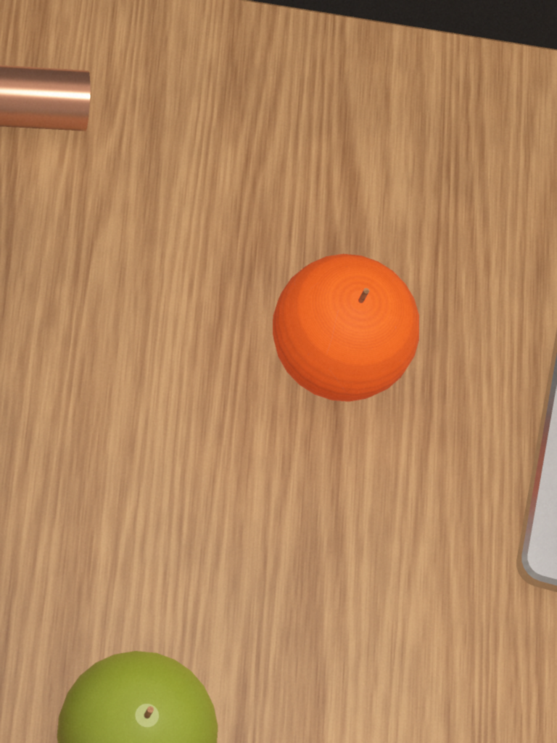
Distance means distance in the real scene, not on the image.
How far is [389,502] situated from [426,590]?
4.2 cm

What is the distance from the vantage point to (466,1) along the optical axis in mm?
1472

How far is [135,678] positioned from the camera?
80.0 centimetres

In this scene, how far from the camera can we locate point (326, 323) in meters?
0.871

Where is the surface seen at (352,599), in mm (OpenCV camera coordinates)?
(31, 97, 886)

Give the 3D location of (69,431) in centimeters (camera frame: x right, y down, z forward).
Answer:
(-8.9, 2.5, 89.1)

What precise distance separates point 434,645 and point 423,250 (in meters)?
0.184

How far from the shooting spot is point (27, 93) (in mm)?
918

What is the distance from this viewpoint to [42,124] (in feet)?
3.041

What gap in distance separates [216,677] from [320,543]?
75 millimetres

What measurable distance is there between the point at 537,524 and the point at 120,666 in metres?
0.203

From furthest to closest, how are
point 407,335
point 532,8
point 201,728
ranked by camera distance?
point 532,8, point 407,335, point 201,728

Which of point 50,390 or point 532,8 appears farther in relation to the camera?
point 532,8

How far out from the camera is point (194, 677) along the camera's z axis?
0.817 metres

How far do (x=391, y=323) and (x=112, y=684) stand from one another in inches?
7.63

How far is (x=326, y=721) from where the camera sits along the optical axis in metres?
0.864

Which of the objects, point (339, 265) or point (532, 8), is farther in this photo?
point (532, 8)

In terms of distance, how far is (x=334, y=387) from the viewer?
34.74 inches

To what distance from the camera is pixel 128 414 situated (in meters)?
0.898

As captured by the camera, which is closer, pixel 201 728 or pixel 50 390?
pixel 201 728

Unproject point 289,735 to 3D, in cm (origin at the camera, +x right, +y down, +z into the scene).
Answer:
(0.5, 14.9, 85.9)

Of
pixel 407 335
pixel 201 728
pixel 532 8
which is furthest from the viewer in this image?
pixel 532 8

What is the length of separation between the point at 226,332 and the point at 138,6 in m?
0.167
